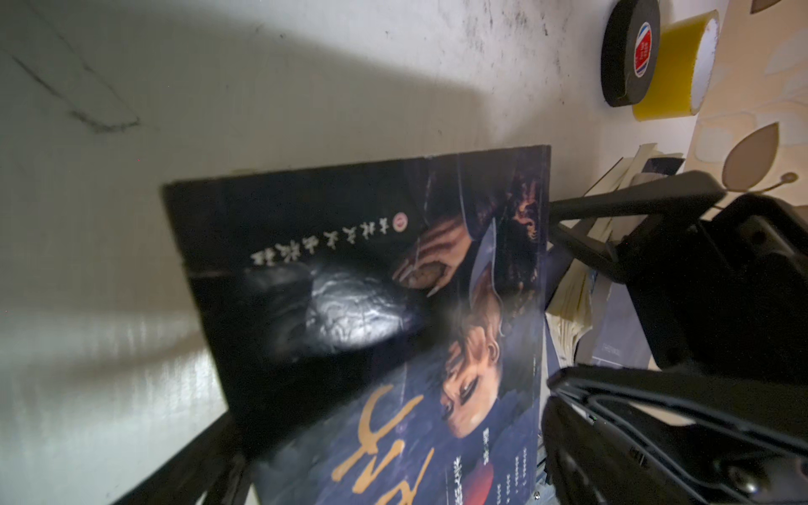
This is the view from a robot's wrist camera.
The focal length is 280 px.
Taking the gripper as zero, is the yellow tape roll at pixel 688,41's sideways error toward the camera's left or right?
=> Right
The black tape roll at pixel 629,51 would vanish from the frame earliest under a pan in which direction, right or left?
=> Left
